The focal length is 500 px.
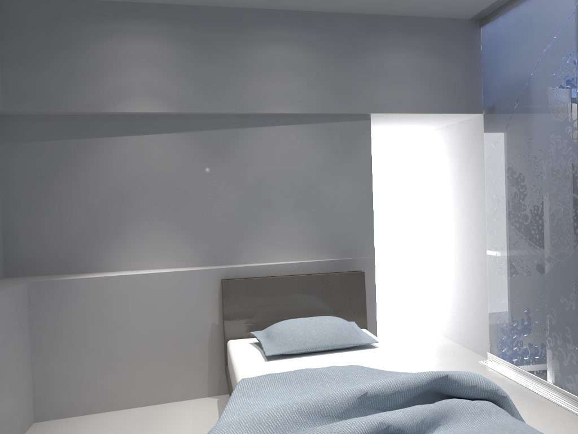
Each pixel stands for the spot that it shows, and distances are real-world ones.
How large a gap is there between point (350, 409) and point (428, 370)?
2.15 metres

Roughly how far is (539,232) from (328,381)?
1.93m

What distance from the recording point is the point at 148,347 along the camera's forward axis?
11.1 feet

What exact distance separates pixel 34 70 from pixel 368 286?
110 inches

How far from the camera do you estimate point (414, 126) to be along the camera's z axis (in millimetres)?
4609

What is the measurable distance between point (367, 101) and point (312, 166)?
65 centimetres

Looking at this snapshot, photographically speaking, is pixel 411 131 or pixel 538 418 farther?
pixel 411 131

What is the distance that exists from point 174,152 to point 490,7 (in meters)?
2.58

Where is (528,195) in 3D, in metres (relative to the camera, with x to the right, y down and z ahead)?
(1.67, -0.15, 3.51)

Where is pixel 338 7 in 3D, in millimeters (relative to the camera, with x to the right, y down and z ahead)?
(365, -1527, 3654)

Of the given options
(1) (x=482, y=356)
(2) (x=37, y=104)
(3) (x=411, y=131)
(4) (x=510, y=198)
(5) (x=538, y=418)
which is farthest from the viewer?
(3) (x=411, y=131)

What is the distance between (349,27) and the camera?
12.4ft

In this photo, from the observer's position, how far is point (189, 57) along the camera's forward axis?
138 inches

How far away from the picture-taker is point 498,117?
380cm

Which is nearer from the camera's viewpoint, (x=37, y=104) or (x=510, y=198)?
(x=37, y=104)

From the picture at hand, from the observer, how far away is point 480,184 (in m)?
4.13

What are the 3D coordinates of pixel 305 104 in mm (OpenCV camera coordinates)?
(119, -829, 3703)

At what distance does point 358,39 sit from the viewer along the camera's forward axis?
12.4 ft

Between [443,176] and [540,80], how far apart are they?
1493mm

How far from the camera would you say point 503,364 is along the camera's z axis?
3.86 metres

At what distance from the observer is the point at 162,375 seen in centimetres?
341

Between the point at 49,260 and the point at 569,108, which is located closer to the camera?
the point at 569,108

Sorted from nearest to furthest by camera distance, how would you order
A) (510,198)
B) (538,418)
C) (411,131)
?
(538,418)
(510,198)
(411,131)
